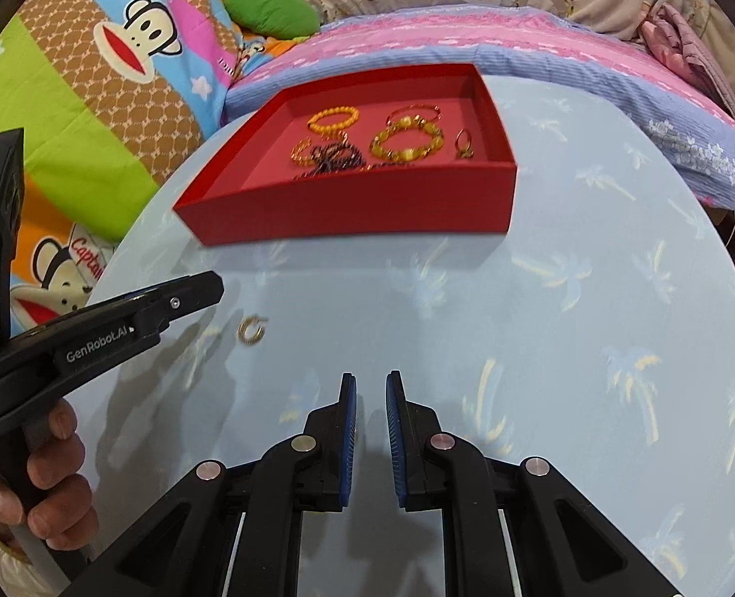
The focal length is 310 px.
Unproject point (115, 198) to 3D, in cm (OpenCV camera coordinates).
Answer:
(-36.4, -14.8, 31.8)

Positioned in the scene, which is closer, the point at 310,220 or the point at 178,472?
the point at 178,472

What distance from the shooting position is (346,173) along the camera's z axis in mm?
158

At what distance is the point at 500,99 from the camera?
28.6 cm

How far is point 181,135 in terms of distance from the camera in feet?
1.306

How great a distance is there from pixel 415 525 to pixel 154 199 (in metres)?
0.483

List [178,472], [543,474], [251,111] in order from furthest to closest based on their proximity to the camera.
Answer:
[251,111], [178,472], [543,474]

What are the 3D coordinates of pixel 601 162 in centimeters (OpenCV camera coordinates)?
(20.6, -12.2, 19.5)

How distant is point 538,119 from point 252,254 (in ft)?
1.013

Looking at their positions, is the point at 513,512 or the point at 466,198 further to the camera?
the point at 466,198

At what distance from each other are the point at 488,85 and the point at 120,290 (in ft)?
1.674

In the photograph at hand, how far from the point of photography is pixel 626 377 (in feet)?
0.362

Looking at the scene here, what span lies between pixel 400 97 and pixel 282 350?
0.320 meters

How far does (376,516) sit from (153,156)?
53.1cm

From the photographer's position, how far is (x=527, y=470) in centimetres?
6.2

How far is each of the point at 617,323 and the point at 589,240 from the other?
2.37 inches

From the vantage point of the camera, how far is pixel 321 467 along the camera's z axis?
71mm

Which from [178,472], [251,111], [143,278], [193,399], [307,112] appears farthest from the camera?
[251,111]

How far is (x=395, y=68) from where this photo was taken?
28.4 cm

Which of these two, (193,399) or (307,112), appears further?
(307,112)

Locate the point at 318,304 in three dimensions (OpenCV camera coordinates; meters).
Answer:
(-0.029, 0.003, 0.179)

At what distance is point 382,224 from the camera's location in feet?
0.615

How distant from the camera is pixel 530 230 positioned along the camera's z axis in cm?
17.3
